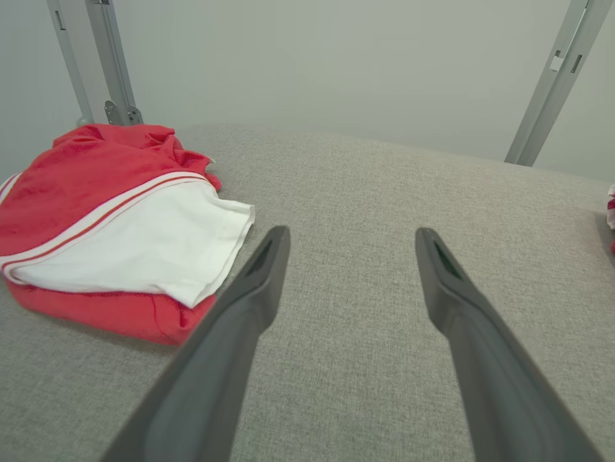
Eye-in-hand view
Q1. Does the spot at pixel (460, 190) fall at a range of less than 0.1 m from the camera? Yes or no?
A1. No.

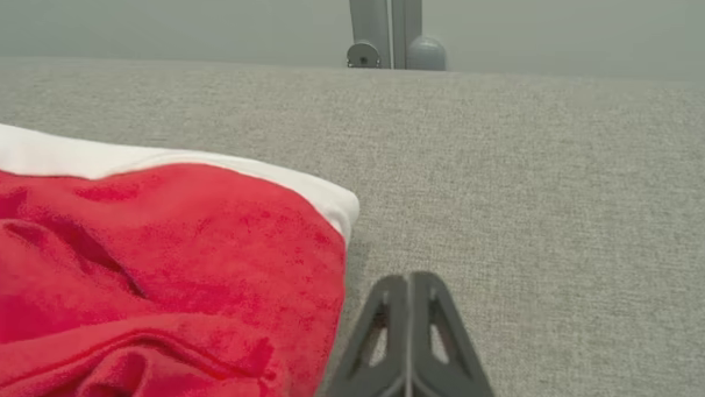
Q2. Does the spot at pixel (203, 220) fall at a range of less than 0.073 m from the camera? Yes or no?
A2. No.

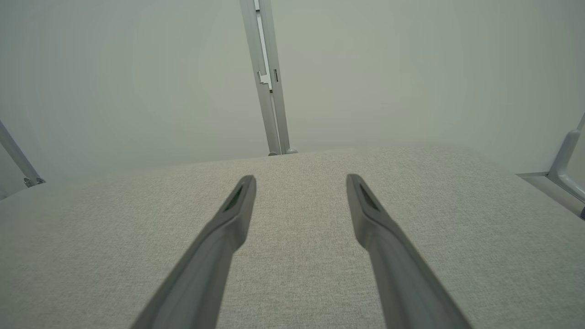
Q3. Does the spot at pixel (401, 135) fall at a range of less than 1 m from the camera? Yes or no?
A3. Yes.

